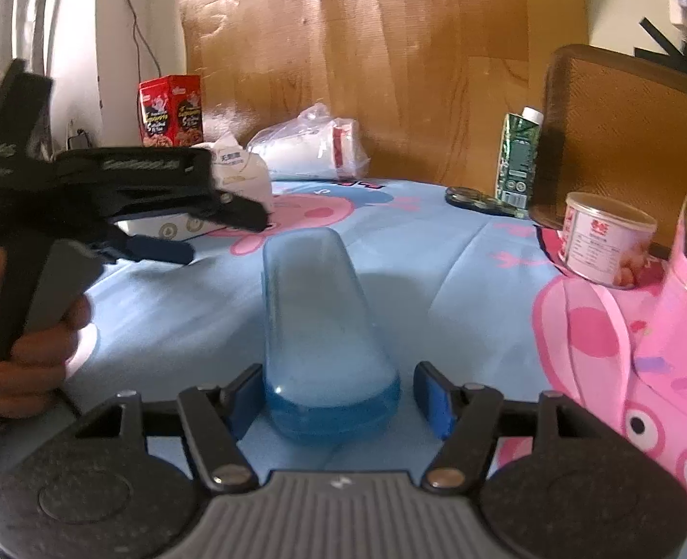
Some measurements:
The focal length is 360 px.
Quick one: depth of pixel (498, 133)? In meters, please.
Estimated at 0.47 meters.
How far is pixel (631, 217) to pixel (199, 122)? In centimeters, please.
About 67 centimeters.
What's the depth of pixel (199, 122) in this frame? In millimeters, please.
That's 598 millimeters.
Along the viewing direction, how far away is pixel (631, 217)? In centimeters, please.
Maybe 22 centimeters.
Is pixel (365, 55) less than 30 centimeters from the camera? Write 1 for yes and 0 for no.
0
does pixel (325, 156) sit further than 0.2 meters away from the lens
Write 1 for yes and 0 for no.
1
